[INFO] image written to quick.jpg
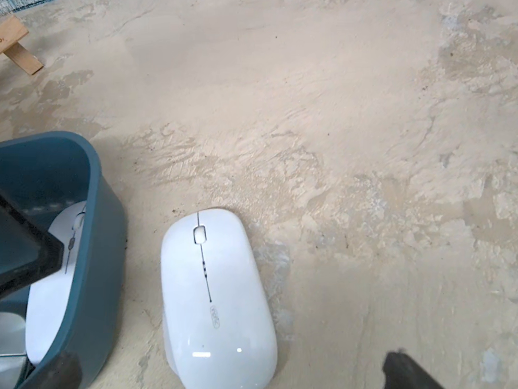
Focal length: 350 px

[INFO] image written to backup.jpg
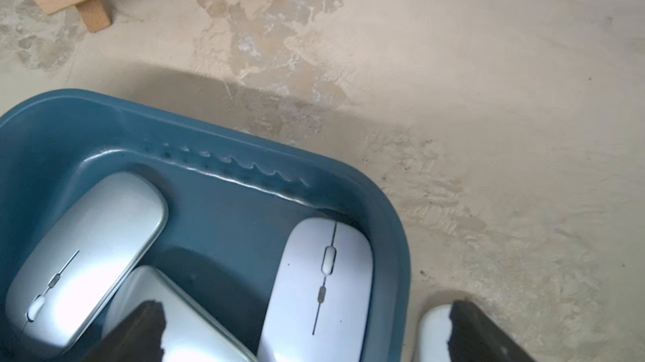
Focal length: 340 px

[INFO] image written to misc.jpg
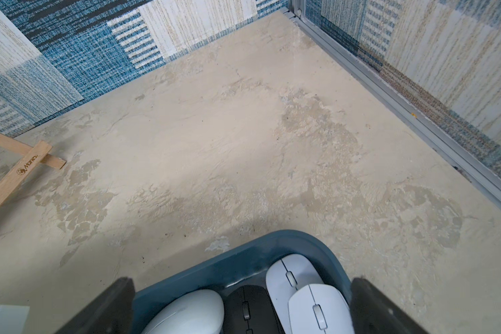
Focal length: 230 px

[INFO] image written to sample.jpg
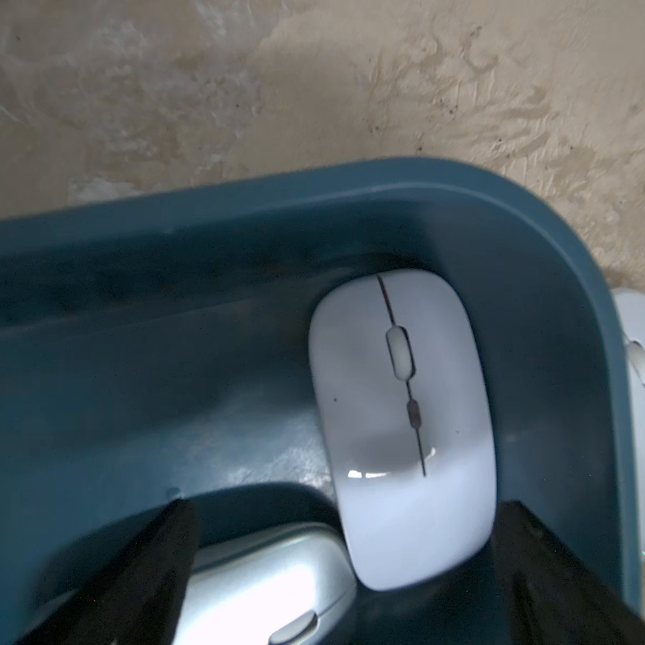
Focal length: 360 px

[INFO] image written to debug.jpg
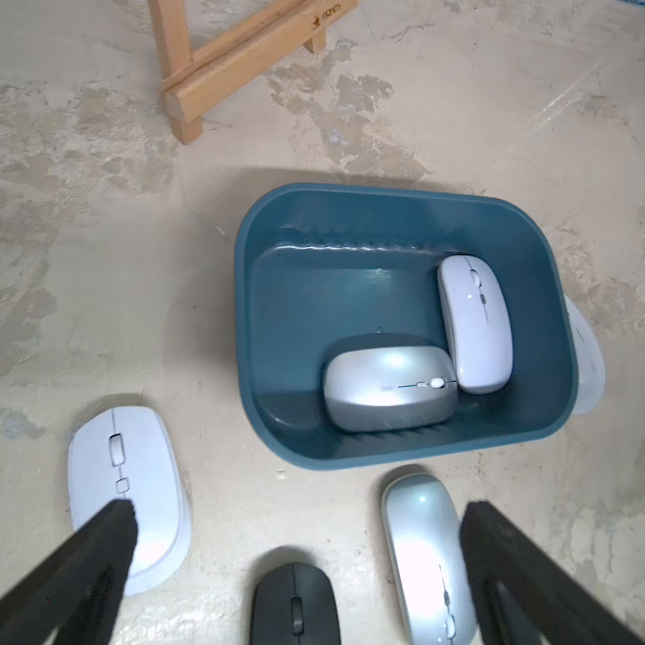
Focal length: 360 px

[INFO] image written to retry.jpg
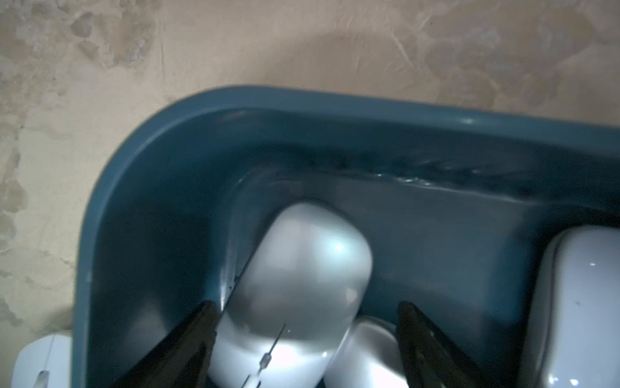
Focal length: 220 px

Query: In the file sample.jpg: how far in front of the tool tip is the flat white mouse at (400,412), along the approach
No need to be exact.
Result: 1 inch or so.
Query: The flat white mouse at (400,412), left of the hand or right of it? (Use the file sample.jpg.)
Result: The flat white mouse at (400,412)? right.
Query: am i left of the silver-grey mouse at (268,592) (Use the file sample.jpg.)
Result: No.
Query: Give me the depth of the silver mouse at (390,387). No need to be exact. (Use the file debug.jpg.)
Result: I'd estimate 10 inches.
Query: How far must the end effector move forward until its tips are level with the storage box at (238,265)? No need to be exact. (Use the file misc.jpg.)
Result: Roughly 4 inches.
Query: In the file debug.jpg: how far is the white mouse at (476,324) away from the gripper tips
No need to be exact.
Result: 10 inches from the fingertips.
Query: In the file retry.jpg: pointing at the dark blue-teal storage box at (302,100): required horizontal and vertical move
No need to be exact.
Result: Move 0 inches left and 3 inches up to align with the dark blue-teal storage box at (302,100).
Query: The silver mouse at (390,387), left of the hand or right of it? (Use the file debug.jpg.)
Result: Right for the silver mouse at (390,387).
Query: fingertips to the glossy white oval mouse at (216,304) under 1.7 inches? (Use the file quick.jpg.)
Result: No.
